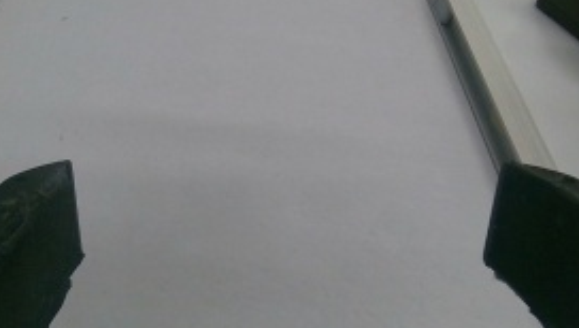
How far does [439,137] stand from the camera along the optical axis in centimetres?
21.0

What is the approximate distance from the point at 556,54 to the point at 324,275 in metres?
0.183

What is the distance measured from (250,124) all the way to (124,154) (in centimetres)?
5.2

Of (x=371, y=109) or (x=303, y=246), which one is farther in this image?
(x=371, y=109)

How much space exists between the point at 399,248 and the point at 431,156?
1.95 inches

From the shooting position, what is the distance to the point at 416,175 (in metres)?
0.194

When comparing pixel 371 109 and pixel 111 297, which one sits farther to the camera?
pixel 371 109

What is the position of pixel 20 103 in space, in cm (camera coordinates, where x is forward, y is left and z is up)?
(16.7, 10.4, 2.4)

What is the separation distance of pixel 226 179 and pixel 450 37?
15.2cm

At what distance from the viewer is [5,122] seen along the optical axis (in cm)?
16.1

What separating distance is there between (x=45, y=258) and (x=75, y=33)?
0.506 feet

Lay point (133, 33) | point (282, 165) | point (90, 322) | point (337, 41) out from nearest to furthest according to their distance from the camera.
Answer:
point (90, 322), point (282, 165), point (133, 33), point (337, 41)

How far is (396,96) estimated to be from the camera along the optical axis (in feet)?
0.720

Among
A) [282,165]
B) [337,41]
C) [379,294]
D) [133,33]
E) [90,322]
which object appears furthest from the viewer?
[337,41]

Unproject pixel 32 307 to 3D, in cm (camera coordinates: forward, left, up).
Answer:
(6.7, 4.0, -2.2)

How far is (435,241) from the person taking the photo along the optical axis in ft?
0.581

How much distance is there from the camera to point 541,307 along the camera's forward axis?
90 mm

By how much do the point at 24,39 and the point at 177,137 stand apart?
8.3 cm

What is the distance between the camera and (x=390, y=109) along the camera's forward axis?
214 mm

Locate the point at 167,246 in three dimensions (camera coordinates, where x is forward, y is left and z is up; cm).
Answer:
(14.9, 4.1, -2.7)

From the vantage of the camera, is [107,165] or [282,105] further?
[282,105]

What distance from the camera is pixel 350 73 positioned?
22.2 cm

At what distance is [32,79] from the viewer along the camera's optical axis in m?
0.175
